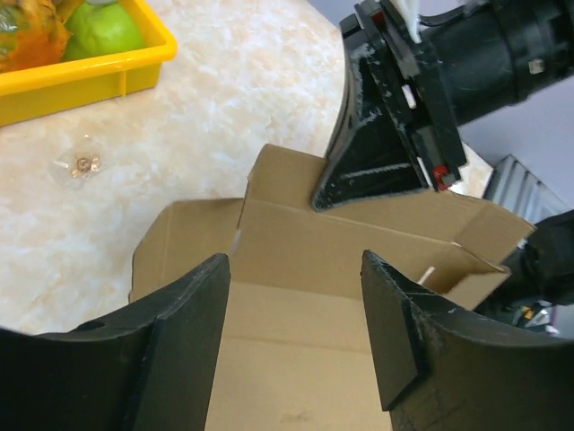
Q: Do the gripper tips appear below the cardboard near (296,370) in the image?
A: No.
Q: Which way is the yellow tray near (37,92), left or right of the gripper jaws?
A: Left, as far as I can tell.
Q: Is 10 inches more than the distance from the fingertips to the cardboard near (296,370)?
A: yes
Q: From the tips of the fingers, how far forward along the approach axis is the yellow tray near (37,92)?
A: Looks like 0.191 meters.
